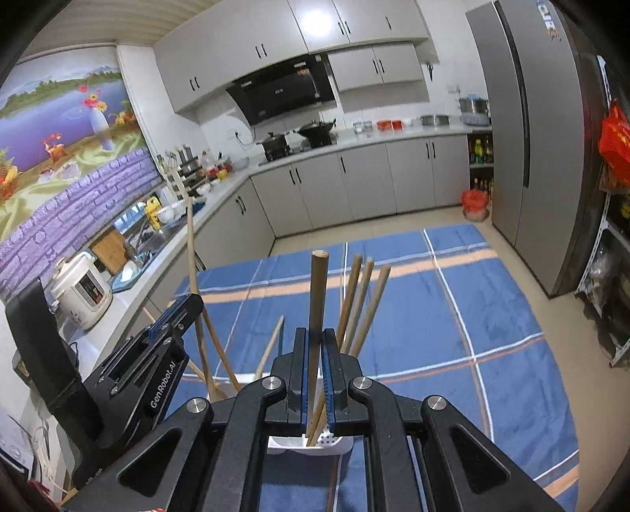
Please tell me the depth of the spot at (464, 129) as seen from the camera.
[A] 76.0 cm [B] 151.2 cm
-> B
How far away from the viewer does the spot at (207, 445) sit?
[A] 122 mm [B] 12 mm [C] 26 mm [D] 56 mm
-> D
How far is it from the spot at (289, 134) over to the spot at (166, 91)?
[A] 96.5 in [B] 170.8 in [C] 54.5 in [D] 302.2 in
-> C
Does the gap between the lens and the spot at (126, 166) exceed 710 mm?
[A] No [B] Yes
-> B
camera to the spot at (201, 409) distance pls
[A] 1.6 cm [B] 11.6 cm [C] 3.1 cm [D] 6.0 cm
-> D
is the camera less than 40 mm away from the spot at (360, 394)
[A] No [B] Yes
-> A
